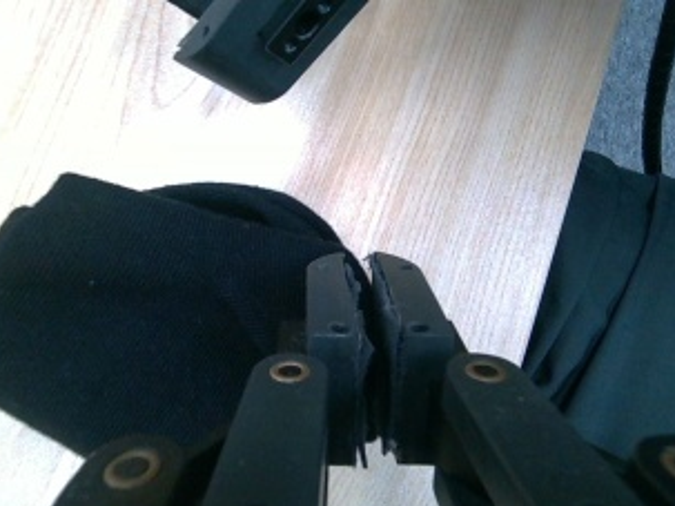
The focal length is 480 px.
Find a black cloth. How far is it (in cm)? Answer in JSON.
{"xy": [141, 286], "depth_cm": 10.0}
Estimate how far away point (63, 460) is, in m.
0.14
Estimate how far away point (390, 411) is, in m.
0.08
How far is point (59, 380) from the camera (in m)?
0.10
